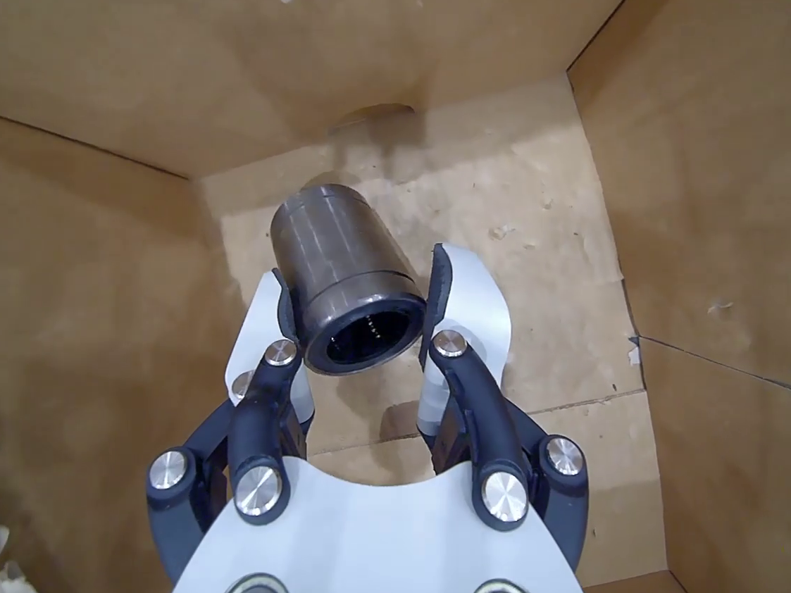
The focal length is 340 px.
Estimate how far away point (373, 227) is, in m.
0.130
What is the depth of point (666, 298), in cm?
14.5
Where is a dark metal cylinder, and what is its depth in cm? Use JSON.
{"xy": [344, 253], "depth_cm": 11.6}
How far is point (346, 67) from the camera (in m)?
0.124
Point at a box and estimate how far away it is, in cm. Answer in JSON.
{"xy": [722, 196], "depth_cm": 10.4}
